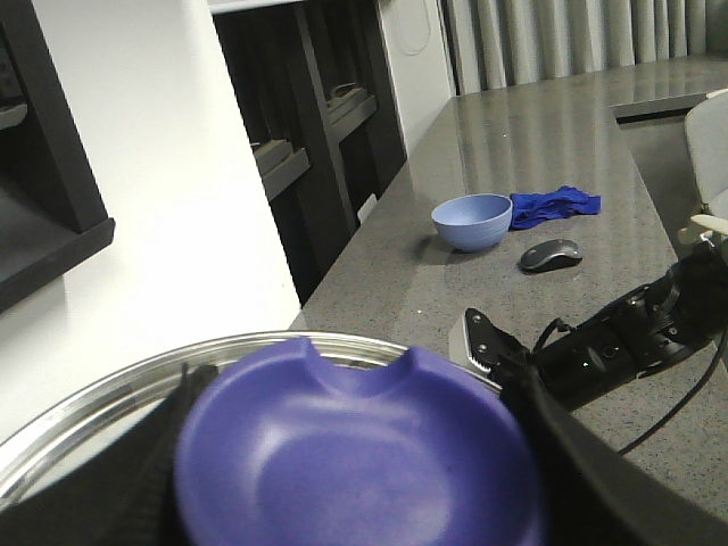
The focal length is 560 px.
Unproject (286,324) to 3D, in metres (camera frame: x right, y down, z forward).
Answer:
(-0.130, 0.127, 0.922)

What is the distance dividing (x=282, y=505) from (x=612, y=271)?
0.868 meters

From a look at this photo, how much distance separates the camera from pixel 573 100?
1.978m

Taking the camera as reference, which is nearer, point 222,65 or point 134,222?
point 134,222

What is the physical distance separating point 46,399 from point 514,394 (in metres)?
0.528

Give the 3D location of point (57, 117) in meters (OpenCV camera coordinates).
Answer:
(-0.245, -0.104, 0.448)

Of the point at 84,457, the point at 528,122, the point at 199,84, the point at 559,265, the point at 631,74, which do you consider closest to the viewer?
the point at 84,457

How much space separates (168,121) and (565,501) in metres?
0.683

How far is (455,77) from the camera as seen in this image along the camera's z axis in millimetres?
2627

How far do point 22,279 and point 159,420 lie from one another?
40.3 centimetres

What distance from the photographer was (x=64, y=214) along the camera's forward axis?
0.468m

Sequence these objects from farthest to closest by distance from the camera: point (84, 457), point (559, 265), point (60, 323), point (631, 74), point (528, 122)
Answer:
point (631, 74) > point (528, 122) > point (559, 265) > point (60, 323) > point (84, 457)

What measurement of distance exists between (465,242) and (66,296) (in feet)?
2.165

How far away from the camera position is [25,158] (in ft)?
1.479

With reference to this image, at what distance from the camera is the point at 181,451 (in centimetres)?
8.0

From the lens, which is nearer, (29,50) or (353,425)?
(353,425)

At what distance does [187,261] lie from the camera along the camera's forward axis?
69.9 centimetres

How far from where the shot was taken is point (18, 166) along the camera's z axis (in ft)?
1.496

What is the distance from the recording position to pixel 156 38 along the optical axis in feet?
2.182

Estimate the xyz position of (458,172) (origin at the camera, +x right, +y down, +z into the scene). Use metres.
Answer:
(0.254, -0.204, 1.507)

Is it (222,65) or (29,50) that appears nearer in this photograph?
(29,50)

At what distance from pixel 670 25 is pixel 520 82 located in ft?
1.991

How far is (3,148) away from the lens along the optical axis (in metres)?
0.450
